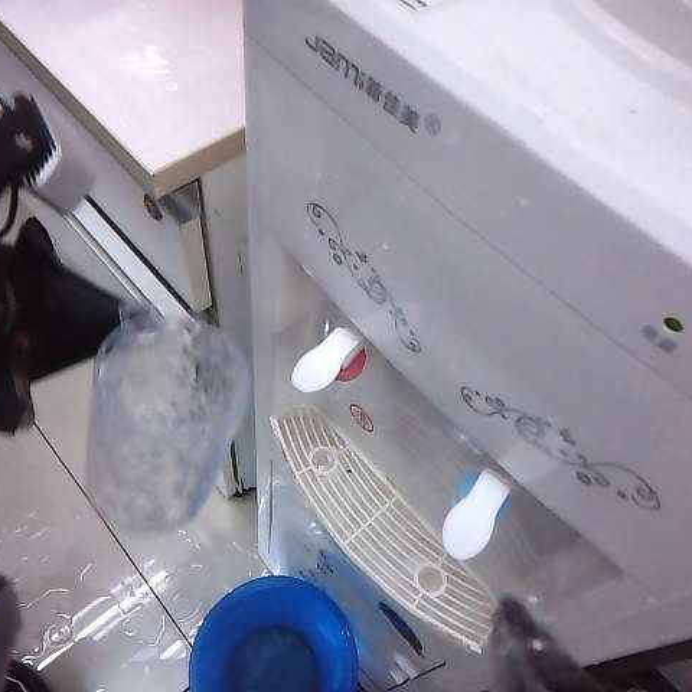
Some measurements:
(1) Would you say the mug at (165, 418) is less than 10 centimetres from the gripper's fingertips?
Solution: no
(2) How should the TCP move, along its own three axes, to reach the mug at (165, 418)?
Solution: left by 6.5 centimetres / down by 11.1 centimetres / forward by 18.3 centimetres
